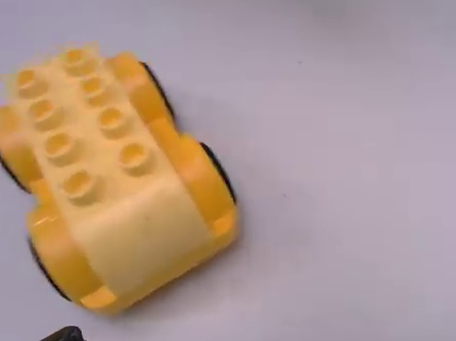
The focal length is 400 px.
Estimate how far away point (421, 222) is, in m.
0.147
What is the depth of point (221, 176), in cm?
13.7
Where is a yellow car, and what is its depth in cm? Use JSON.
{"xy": [137, 206], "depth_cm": 11.2}
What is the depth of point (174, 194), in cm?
11.5
